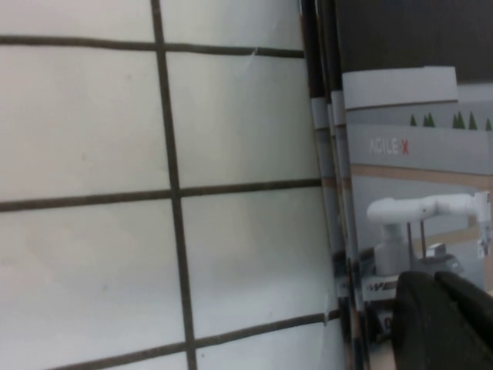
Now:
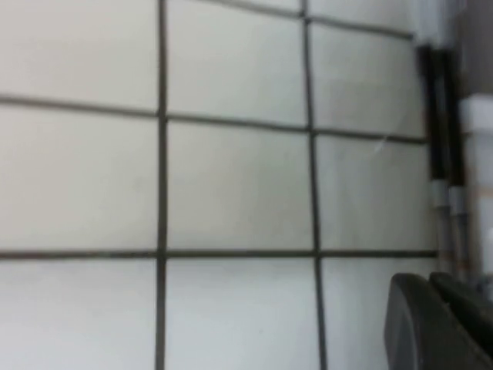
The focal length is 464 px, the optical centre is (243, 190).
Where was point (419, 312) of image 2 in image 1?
on the gripper
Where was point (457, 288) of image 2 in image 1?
on the gripper
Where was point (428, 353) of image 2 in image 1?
on the gripper
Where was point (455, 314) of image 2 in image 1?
on the gripper
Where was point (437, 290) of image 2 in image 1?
on the gripper
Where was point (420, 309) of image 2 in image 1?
on the gripper
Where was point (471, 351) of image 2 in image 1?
on the gripper
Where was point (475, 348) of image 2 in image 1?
on the gripper
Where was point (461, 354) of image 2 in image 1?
on the gripper
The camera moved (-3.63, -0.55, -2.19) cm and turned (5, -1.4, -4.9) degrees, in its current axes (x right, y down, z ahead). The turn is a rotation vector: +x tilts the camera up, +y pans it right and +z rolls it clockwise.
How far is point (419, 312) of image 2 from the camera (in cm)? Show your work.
Match in image 1: it moves with the camera, so can't triangulate
Estimated depth ~ 9.0 cm
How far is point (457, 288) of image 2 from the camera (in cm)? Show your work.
Match in image 1: it moves with the camera, so can't triangulate
Estimated depth ~ 10.1 cm
